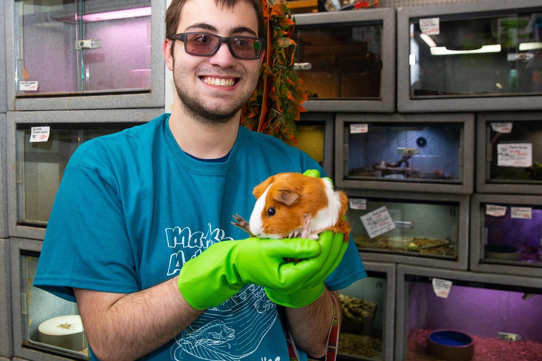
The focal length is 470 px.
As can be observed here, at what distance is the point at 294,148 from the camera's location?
1.40m

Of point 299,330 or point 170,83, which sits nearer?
point 299,330

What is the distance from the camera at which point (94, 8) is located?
6.32 feet

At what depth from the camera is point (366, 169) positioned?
2.84 m

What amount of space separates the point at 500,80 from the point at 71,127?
2.20m

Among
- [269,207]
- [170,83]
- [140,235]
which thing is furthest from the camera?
[170,83]

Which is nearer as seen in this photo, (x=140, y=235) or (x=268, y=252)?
(x=268, y=252)

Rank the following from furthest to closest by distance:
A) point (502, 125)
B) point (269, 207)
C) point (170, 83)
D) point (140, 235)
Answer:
point (502, 125), point (170, 83), point (140, 235), point (269, 207)

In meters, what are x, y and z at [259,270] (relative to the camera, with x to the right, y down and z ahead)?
(-0.02, 0.18, 0.93)

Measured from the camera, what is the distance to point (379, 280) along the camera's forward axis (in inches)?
110

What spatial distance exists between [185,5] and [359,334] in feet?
7.74

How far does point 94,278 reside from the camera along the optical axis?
1.04 m

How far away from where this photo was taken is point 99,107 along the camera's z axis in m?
1.87

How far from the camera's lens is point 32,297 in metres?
2.12

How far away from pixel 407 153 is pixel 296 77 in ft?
3.61

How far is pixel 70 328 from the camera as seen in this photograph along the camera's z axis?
2138 millimetres

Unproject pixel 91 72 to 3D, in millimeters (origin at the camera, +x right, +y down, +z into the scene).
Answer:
(-784, -470, 1988)

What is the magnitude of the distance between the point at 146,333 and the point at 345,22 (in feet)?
7.15

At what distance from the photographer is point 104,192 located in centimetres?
110

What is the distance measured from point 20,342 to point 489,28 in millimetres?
2825

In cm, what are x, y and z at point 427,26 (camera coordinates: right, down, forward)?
(85, -84, 256)

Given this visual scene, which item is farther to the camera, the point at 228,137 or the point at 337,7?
the point at 337,7

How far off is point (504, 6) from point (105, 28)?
6.44 ft
